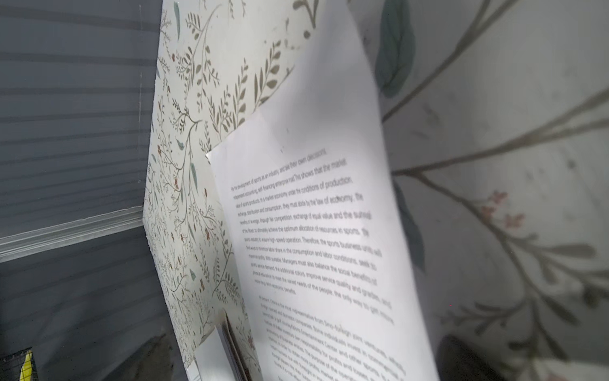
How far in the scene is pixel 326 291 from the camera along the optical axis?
0.143 meters

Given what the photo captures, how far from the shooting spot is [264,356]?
236 millimetres

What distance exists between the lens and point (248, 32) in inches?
5.97

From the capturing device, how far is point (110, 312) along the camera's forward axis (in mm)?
744

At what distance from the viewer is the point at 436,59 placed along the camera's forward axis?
78 millimetres

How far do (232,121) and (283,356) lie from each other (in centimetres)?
16.7

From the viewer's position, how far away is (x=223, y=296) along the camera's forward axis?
0.302 m

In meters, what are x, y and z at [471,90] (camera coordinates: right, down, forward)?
(0.044, -0.025, 0.072)

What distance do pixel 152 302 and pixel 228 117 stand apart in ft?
2.648

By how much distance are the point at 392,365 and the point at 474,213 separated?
73mm

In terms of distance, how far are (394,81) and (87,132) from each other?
52.9 cm

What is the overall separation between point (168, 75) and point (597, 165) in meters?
0.323

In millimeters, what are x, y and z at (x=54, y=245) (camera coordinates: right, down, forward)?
(-671, 138, 730)

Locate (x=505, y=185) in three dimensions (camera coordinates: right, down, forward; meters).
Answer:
(0.052, -0.001, 0.070)

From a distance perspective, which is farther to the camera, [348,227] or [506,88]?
[348,227]

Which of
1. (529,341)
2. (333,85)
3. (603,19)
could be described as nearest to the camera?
(603,19)

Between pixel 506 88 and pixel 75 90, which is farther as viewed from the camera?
pixel 75 90

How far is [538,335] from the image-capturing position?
71 mm

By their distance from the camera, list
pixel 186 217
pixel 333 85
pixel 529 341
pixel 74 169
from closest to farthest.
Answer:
1. pixel 529 341
2. pixel 333 85
3. pixel 186 217
4. pixel 74 169

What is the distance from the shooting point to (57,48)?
1.007 ft

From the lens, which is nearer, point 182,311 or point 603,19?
point 603,19

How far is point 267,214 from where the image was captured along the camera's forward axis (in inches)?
7.01

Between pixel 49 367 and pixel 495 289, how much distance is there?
0.962 m
